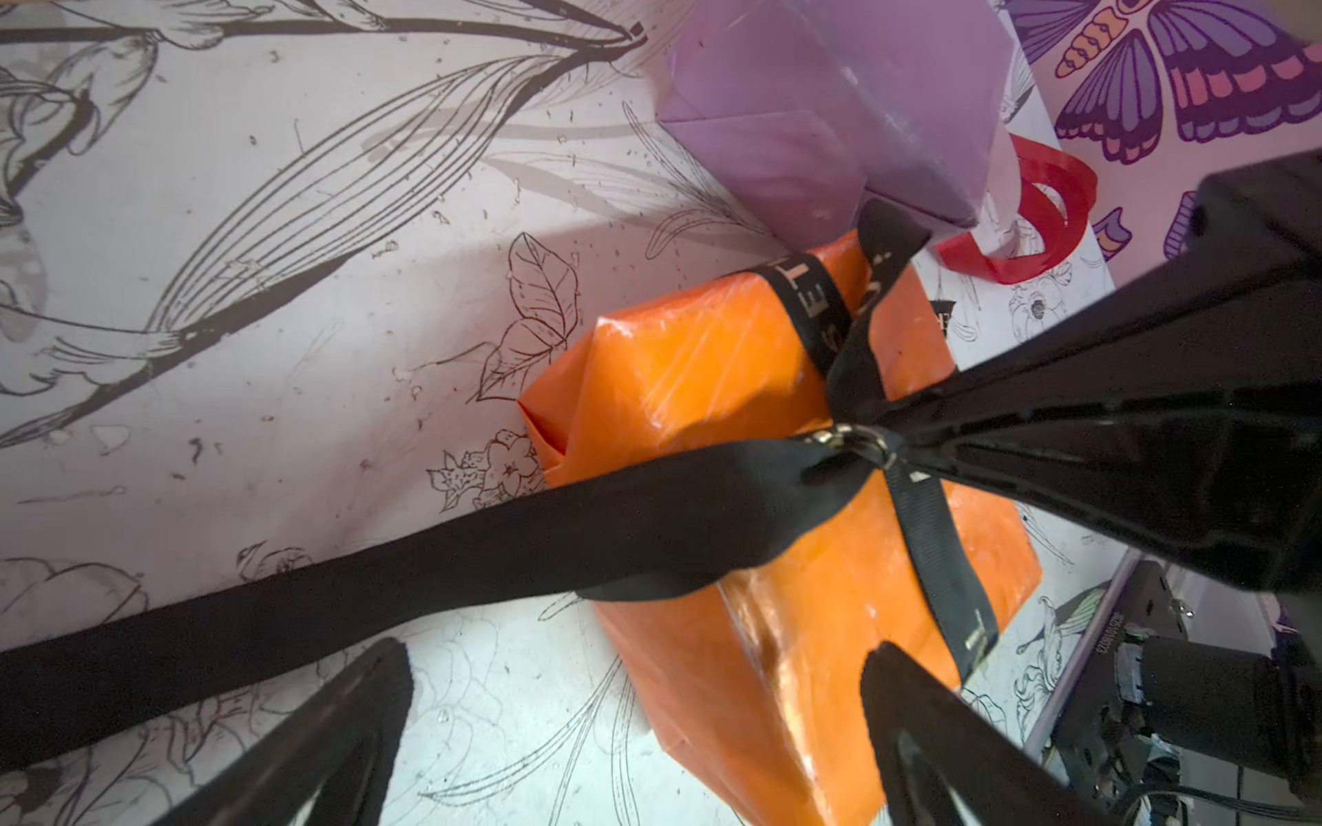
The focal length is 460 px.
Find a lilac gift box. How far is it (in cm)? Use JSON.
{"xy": [833, 104], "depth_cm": 18.0}
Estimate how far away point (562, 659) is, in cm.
16.6
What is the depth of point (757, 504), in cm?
10.0
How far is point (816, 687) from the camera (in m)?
0.110
